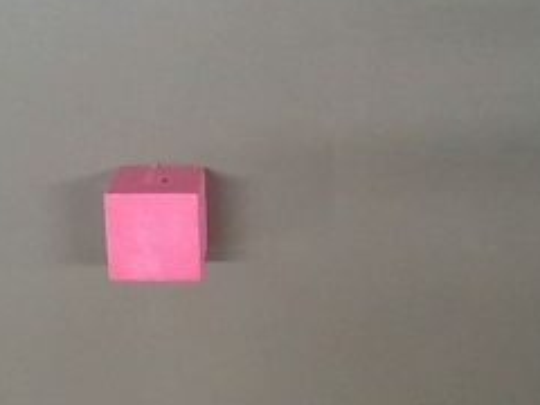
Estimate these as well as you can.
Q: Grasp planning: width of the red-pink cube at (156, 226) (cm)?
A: 6.3 cm
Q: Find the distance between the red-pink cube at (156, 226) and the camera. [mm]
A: 555 mm
